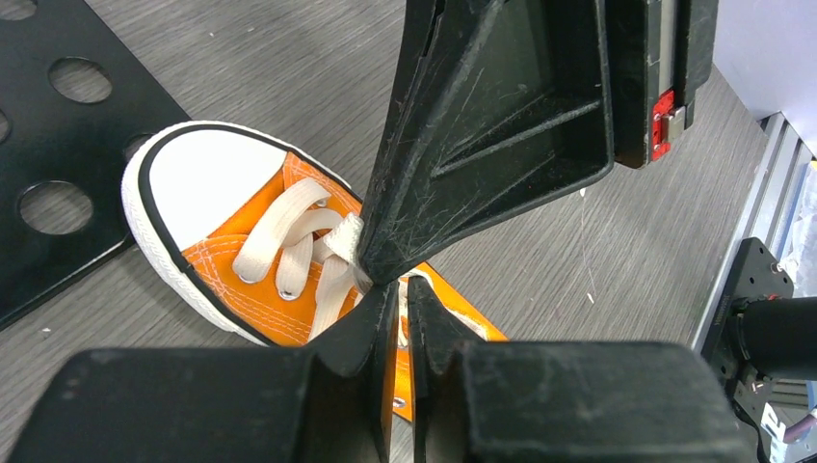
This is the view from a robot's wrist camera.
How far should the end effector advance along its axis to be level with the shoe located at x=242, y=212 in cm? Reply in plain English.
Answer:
The forward distance from the fingertips along the gripper's axis to the shoe located at x=242, y=212 is 3.2 cm.
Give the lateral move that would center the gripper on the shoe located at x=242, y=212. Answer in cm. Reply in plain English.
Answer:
Relative to the jaws, the side-to-side position of the shoe located at x=242, y=212 is 6.4 cm left.
